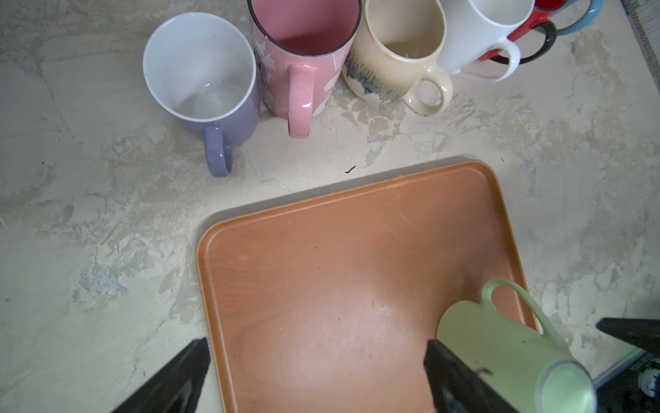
Question: Which way along the image's horizontal axis does the pale green mug at pixel column 526, row 363 need to go to meet the orange tray at pixel column 333, row 277? Reply with left or right.
Answer: Left.

Question: Picture-wise, does getting the pale green mug at pixel column 526, row 363 to the orange tray at pixel column 333, row 277 require moving it down or up?
Answer: Up.

Question: Moving 2 centimetres along the pointing direction, do the gripper's fingertips undershoot the pale green mug at pixel column 526, row 363?
Answer: Yes.

